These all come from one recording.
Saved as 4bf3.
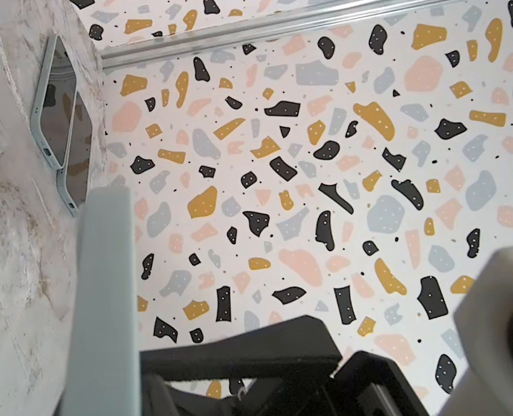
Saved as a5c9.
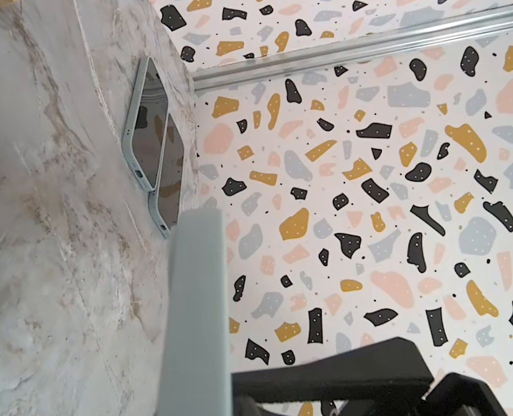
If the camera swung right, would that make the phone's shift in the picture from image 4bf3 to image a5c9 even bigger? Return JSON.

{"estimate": "no"}

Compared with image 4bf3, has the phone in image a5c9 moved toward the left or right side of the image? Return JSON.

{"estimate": "right"}

